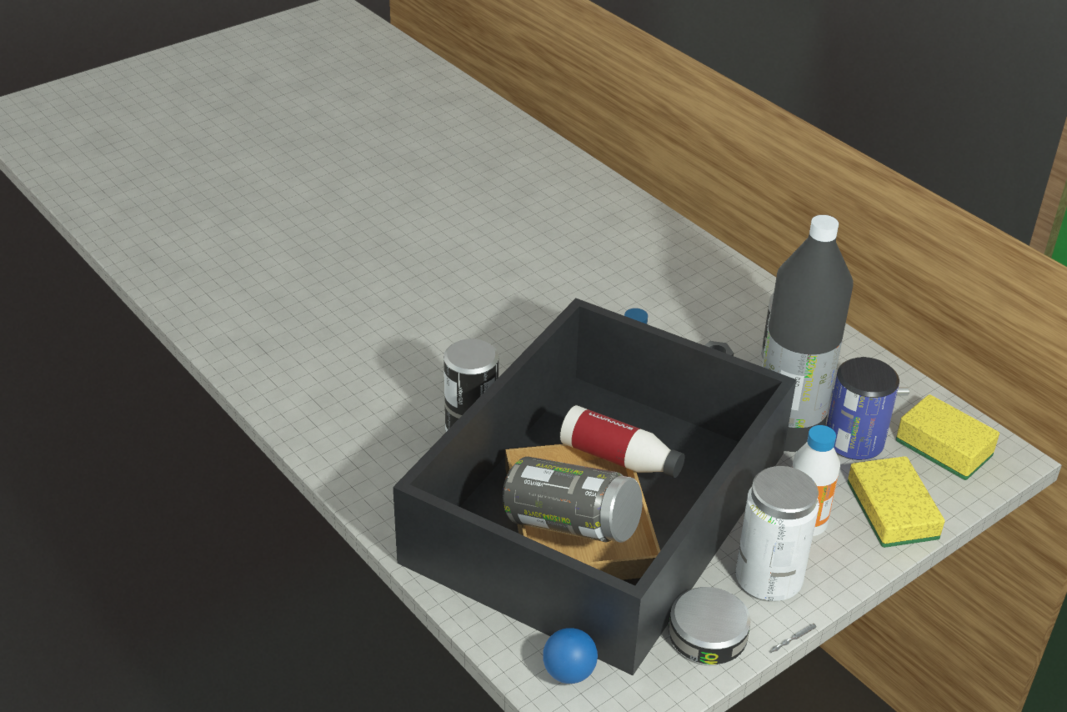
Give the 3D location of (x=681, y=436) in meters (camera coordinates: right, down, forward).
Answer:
(0.184, 0.100, 1.796)

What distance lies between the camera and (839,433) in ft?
5.768

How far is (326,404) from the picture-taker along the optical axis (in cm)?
183.3

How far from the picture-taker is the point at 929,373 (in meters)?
2.053

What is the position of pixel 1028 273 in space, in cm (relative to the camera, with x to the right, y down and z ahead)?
(63.2, -10.6, 184.3)

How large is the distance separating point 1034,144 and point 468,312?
241.9 centimetres

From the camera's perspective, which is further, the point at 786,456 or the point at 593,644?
the point at 786,456

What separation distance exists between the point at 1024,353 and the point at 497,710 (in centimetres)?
105.4

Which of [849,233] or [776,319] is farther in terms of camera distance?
[849,233]

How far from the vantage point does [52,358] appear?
10.145ft

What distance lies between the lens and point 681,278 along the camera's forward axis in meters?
2.060

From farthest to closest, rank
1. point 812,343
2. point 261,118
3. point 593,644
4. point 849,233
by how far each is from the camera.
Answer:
point 261,118, point 849,233, point 812,343, point 593,644

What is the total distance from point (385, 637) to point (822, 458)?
1.147 meters

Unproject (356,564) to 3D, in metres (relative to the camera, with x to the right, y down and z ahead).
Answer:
(-0.326, 0.383, 2.654)

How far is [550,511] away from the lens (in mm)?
1555

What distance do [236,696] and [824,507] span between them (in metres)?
1.201

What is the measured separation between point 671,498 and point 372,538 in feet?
1.167

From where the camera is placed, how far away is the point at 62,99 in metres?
2.416

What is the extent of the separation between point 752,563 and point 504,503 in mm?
277

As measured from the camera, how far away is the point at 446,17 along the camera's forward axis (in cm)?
270.4

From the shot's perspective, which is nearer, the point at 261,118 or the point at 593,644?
the point at 593,644

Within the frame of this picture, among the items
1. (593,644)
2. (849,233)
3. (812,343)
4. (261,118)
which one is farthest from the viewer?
(261,118)

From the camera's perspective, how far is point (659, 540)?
1658mm
